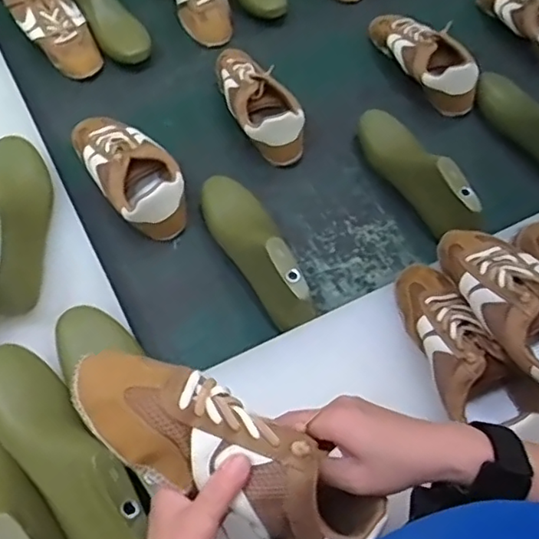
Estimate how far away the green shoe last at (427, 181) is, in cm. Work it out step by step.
Edges: (365, 111), (472, 230)
Physical span across the line of sight ≈ 22.1 cm
Span in pixels = √((472 - 365)² + (230 - 111)²) = 160 px
Focal length ≈ 590 px
Distance from the camera = focal length × physical span / span in pixels = 590 × 22.1 / 160 = 81.5 cm
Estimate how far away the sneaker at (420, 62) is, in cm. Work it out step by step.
Edges: (377, 16), (469, 112)
Physical span across the line of sight ≈ 21.5 cm
Span in pixels = √((469 - 377)² + (112 - 16)²) = 133 px
Distance from the camera = focal length × physical span / span in pixels = 590 × 21.5 / 133 = 95.4 cm
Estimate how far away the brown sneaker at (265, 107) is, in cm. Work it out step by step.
Edges: (223, 49), (300, 158)
Physical span across the line of sight ≈ 20.1 cm
Span in pixels = √((300 - 223)² + (158 - 49)²) = 133 px
Distance from the camera = focal length × physical span / span in pixels = 590 × 20.1 / 133 = 89.2 cm
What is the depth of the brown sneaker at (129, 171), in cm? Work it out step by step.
Edges: (82, 120), (183, 230)
Physical span across the line of sight ≈ 20.5 cm
Span in pixels = √((183 - 82)² + (230 - 120)²) = 149 px
Distance from the camera = focal length × physical span / span in pixels = 590 × 20.5 / 149 = 81.2 cm
